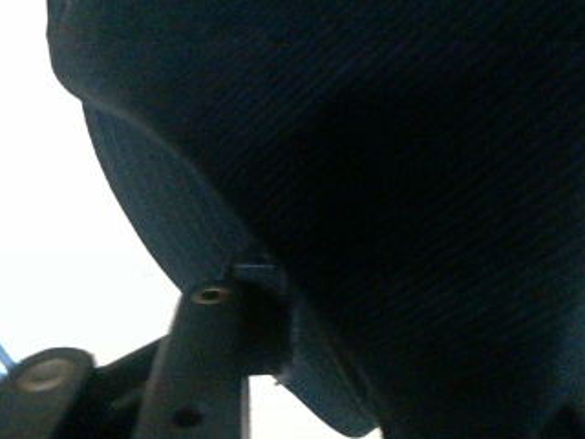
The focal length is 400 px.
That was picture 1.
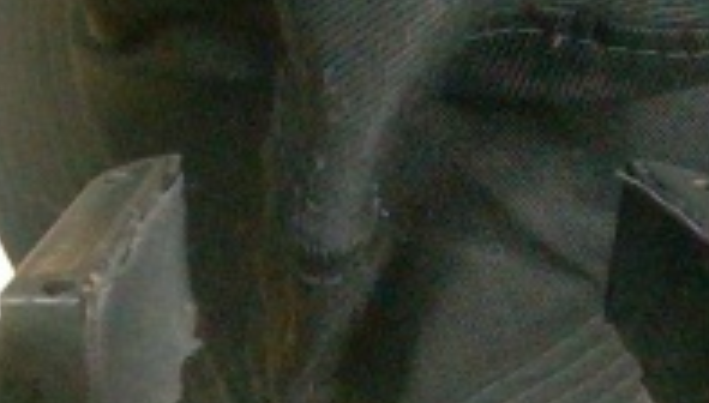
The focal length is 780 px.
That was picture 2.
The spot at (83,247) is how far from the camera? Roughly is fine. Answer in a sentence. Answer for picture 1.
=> By my estimate, the spot at (83,247) is 8 inches from the camera.
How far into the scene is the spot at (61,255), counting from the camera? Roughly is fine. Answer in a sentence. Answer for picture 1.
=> Looking through the camera, the spot at (61,255) is about 8 inches away.
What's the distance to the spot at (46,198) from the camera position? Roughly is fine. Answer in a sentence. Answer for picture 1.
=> The camera is separated from the spot at (46,198) by 7 inches.
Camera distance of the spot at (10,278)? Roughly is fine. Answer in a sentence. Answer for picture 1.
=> The z-distance from the camera to the spot at (10,278) is 8 inches.
